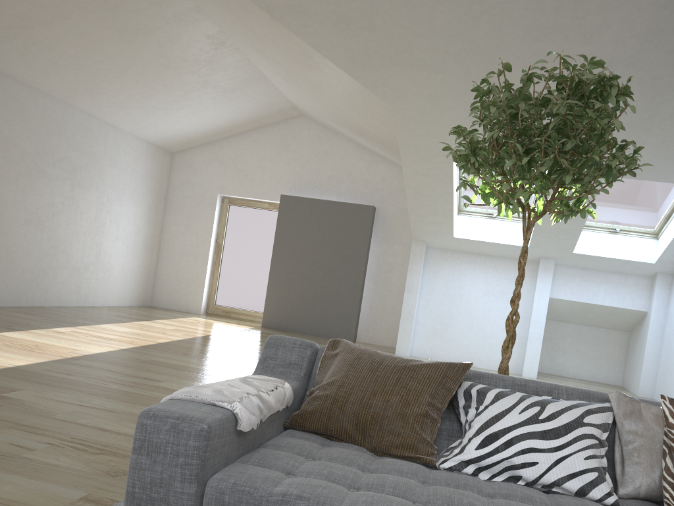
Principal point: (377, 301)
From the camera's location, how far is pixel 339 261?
9560 mm

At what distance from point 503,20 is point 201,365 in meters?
3.90

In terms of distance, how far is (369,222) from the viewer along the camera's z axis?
31.1 ft

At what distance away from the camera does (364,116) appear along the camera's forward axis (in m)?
7.25

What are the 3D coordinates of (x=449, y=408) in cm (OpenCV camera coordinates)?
(26, 38, 208)

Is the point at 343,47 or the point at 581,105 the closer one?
the point at 581,105

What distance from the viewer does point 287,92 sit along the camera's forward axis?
8.72 meters

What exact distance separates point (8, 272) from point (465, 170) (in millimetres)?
7037

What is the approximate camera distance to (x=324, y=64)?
5794mm

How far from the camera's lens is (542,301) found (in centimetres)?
827

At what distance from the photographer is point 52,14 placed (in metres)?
6.00

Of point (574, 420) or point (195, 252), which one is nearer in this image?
point (574, 420)

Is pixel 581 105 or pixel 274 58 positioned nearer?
pixel 581 105

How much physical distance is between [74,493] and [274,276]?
7.69 metres

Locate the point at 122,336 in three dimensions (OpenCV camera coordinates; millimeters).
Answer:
(-2775, 379, 6364)

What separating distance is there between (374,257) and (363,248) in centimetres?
36

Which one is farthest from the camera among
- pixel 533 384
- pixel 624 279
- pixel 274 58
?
pixel 624 279

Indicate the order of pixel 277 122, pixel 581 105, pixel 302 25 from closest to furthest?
pixel 581 105 → pixel 302 25 → pixel 277 122

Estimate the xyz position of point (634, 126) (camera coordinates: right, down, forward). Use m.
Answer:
(2.42, -1.64, 5.49)

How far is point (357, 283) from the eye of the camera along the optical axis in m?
9.50

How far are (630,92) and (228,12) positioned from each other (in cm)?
490

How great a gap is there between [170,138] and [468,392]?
9150 mm

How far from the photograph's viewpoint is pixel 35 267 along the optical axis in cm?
777
